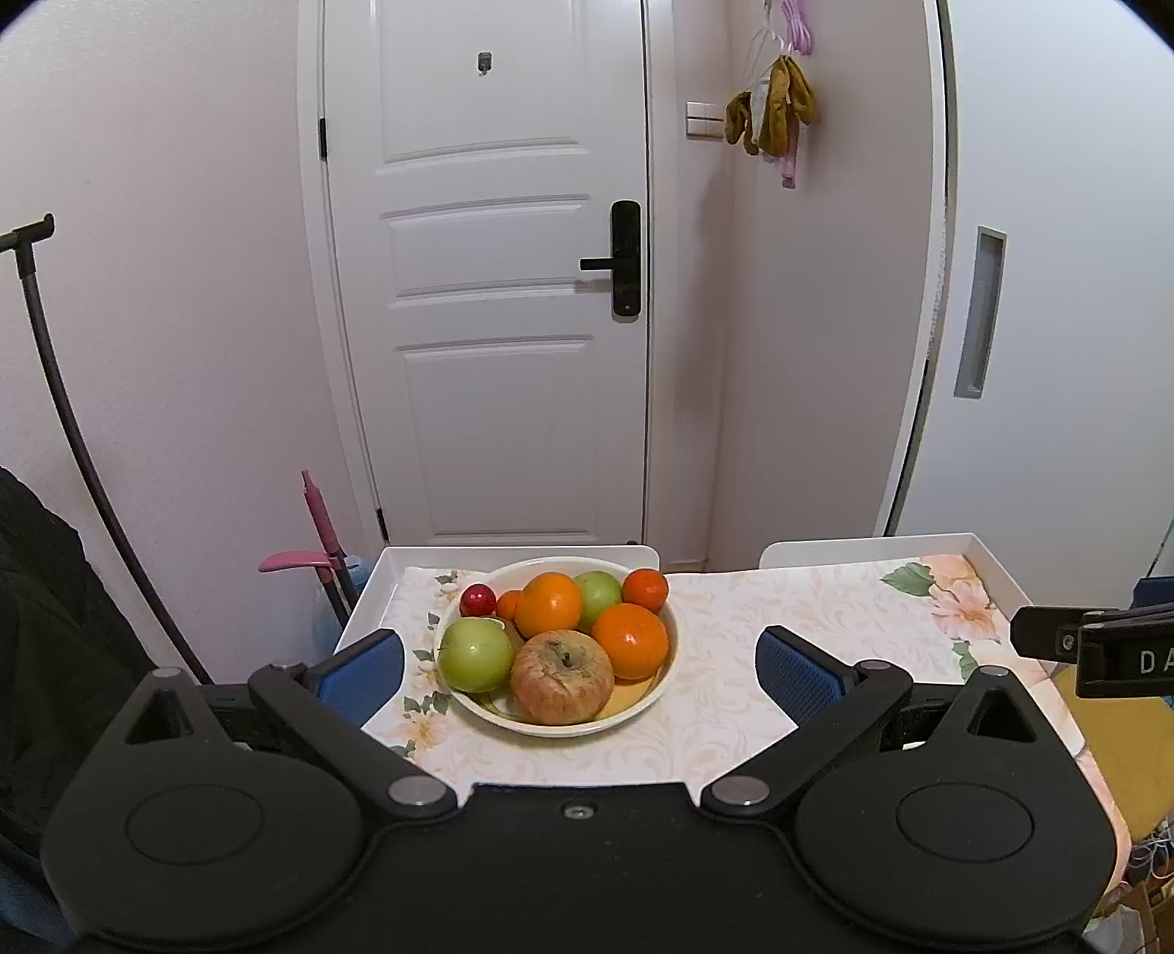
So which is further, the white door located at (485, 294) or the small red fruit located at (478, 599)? The white door.
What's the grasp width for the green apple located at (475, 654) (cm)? Roughly 5.3 cm.
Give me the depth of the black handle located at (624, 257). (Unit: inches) Roughly 45.2 in.
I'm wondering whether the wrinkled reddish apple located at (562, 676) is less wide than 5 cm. Nope.
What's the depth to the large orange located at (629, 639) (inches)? Roughly 15.6 in.
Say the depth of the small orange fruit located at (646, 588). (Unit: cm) Roughly 43.6 cm.
